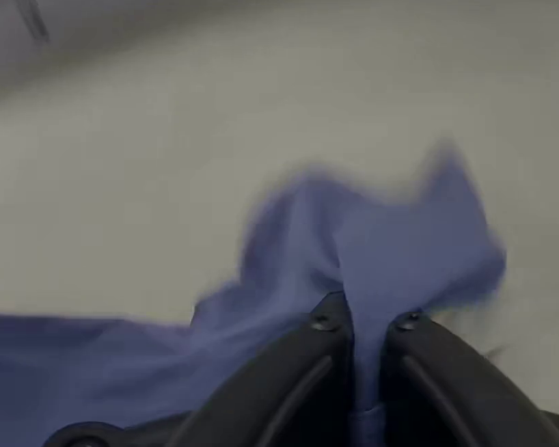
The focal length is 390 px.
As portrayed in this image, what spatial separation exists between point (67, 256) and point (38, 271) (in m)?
0.04

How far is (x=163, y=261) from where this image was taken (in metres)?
0.27

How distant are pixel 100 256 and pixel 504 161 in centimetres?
30.7

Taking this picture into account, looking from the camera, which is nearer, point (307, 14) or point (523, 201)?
point (523, 201)

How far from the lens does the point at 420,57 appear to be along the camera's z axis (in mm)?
324

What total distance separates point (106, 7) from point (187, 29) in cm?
82.1

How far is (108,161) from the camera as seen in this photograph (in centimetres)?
36.9

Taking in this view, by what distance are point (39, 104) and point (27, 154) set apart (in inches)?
6.04

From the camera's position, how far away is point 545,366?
0.15 metres

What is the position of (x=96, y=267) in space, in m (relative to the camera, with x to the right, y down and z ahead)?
(-0.143, 0.039, 0.288)

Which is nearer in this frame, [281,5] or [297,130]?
[297,130]

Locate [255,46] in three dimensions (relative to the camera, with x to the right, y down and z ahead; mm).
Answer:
(-35, -206, 430)

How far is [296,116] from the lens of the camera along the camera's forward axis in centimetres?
32.3

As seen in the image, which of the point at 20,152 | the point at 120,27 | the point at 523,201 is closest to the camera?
the point at 523,201

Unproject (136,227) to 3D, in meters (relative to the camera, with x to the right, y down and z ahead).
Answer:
(-0.113, 0.007, 0.300)

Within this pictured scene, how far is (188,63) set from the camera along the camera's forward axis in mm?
453

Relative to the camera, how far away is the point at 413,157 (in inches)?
10.15

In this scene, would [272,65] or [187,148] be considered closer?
[187,148]

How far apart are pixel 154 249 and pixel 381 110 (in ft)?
0.68

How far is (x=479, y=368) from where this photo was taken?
0.07 m

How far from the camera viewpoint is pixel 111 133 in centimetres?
40.1

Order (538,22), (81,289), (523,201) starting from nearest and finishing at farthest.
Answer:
(523,201), (81,289), (538,22)

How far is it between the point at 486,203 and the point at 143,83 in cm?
41.7
